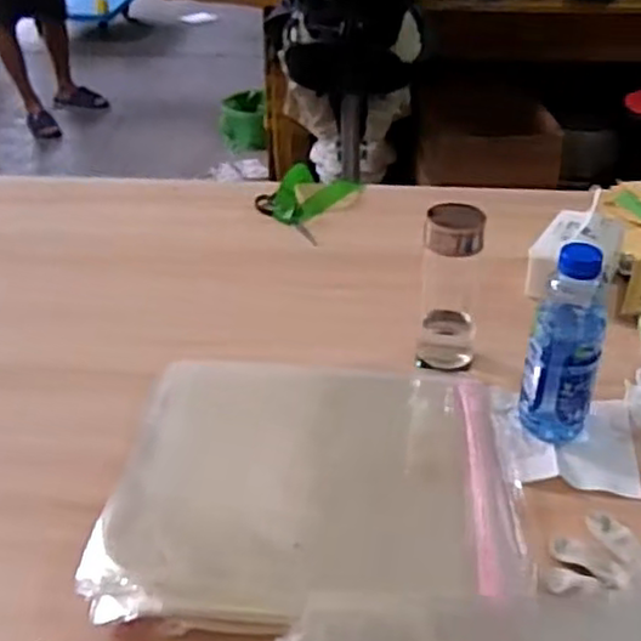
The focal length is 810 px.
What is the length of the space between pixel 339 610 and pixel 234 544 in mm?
105

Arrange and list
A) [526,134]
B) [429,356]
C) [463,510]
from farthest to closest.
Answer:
[526,134], [429,356], [463,510]

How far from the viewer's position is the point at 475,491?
726 millimetres

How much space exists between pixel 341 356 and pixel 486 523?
1.607 feet

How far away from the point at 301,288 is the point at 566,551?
1.909 ft

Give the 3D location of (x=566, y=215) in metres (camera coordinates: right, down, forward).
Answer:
(0.325, -0.139, 1.048)

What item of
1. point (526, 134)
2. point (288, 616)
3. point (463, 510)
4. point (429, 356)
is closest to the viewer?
point (288, 616)

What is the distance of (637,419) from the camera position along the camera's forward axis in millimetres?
818

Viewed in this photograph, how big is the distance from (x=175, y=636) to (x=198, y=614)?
22 millimetres

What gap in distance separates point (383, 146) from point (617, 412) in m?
1.88

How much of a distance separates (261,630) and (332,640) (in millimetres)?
56

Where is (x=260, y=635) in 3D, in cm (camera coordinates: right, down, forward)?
(-4.5, 23.9, 63.2)

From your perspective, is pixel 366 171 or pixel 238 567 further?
pixel 366 171

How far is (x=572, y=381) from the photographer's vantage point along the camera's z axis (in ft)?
2.52

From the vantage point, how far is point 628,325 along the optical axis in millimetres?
968

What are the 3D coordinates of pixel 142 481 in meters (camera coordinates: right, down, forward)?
(-0.157, 0.142, 0.739)

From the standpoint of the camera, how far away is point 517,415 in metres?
0.82

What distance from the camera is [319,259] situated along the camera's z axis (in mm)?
1170

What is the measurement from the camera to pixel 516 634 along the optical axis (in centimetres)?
61.0

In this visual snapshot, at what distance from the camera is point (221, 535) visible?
2.273 ft

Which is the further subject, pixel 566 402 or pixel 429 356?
pixel 429 356

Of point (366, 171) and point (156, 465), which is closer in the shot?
point (156, 465)

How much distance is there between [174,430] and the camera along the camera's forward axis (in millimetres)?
792
